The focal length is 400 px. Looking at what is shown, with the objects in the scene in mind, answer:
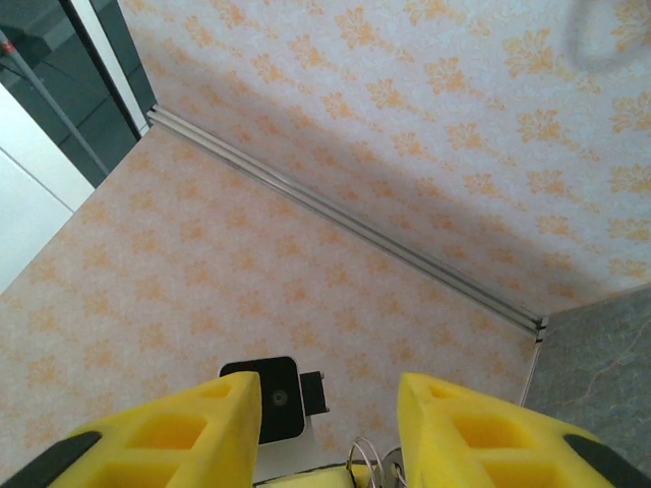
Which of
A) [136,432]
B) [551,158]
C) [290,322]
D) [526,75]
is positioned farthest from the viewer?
[290,322]

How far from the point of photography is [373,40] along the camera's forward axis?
474 millimetres

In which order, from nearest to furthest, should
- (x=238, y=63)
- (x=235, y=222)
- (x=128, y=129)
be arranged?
1. (x=238, y=63)
2. (x=235, y=222)
3. (x=128, y=129)

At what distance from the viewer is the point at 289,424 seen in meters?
0.20

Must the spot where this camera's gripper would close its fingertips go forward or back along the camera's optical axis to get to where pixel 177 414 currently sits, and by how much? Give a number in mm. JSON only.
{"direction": "back", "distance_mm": 23}

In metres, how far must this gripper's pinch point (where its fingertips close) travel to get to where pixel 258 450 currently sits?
0.12

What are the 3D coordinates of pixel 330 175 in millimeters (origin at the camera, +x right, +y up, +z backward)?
(1, 128, -780)

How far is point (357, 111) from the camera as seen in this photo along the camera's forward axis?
1.935 ft

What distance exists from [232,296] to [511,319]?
58.3 centimetres

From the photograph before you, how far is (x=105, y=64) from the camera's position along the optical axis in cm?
207.5

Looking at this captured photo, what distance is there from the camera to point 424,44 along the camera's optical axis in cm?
44.6

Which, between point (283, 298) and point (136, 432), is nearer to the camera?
point (136, 432)

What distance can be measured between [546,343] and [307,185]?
560mm

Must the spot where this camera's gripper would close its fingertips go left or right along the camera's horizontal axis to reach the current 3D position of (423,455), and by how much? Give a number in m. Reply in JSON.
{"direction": "right", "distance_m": 0.017}

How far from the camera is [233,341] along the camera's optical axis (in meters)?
0.76

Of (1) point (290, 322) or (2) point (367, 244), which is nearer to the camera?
(1) point (290, 322)

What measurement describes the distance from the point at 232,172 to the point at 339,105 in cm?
36.6

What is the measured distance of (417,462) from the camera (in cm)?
7.5

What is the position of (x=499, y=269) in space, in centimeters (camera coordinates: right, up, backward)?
(32.7, -5.6, -76.1)

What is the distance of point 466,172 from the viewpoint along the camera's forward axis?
58.5cm

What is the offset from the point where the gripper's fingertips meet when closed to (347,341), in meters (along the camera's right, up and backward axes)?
(0.035, -0.164, -0.695)

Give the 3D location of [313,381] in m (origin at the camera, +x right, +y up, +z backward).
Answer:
(-0.009, -0.079, -0.223)

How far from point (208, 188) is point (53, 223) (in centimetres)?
207.9

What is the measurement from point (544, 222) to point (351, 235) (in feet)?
1.28

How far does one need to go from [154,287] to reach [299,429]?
0.66m

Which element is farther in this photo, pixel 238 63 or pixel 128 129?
pixel 128 129

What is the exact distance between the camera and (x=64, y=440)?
6.3cm
